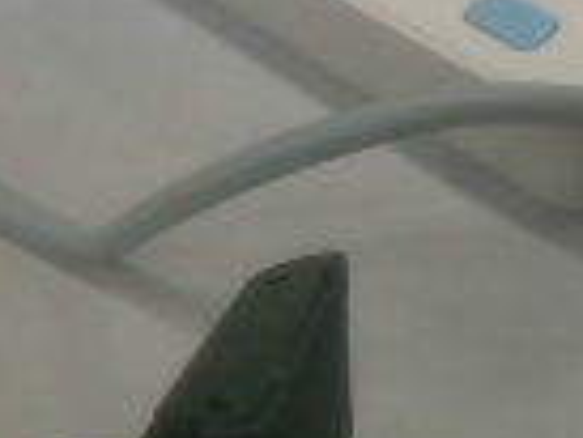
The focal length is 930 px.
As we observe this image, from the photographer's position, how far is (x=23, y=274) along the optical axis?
0.207 meters

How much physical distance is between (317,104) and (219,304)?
0.056 meters

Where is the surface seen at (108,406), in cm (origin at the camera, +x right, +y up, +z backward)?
(-3.3, -3.5, -18.2)

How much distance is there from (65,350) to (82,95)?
2.86 inches

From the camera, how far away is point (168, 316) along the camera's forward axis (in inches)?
7.55

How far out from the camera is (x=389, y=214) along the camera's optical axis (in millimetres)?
194

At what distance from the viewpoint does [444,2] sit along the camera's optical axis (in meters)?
0.188

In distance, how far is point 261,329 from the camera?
0.088 metres

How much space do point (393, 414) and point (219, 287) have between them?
4.7 centimetres

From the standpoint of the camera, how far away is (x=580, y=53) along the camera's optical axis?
170 millimetres

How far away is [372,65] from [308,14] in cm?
2.0

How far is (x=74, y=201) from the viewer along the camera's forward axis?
0.714ft

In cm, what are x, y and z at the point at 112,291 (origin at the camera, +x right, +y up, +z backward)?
(-3.5, -1.5, -19.9)

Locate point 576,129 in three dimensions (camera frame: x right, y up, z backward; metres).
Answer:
(0.053, 0.017, -0.166)

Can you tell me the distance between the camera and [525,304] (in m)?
0.173

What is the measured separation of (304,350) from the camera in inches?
3.33
